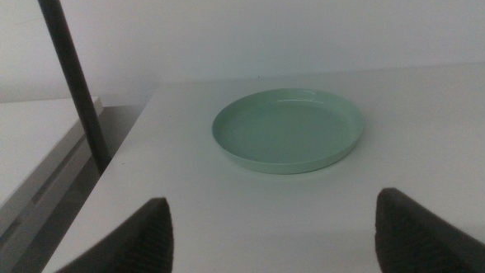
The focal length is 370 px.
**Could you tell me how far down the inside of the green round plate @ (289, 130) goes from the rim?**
17 millimeters.

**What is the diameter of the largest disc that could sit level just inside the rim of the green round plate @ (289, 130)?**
182 millimeters.

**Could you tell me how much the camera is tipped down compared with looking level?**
31 deg.

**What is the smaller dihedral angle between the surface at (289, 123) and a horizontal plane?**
0 deg.

